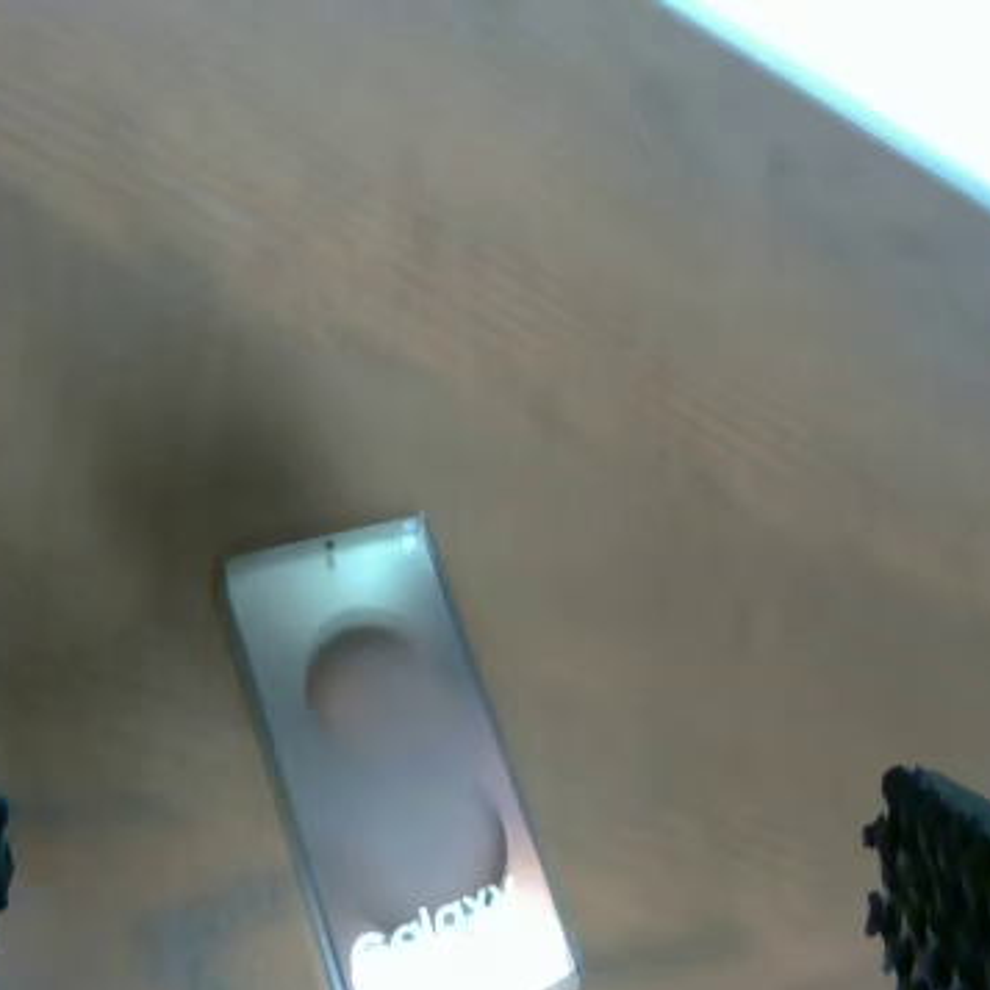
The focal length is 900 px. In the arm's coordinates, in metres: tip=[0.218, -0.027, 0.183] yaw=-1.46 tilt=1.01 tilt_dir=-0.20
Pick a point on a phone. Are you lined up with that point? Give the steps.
Phone: pixel (436, 913)
Spot straight below the gripper: (144, 907)
Error right in the picture ≈ 0.087 m
Error up in the picture ≈ 0.001 m
Picture right, in the arm's axes = (cos(yaw), sin(yaw)) = (cos(-1.46), sin(-1.46)) = (0.111, -0.994)
Picture up, in the arm's axes = (-sin(yaw), cos(yaw)) = (0.994, 0.111)
Move = error right × picture right + error up × picture up = 0.087 × (0.111, -0.994) + 0.001 × (0.994, 0.111) = (0.011, -0.086) m
Goal = tip + move = (0.218, -0.027) + (0.011, -0.086) = (0.229, -0.113) m
Distance to move = √(0.011² + (-0.086)²) = 0.087 m
Lined up (within 0.02 m)? 0.087 ≥ 0.02, so no
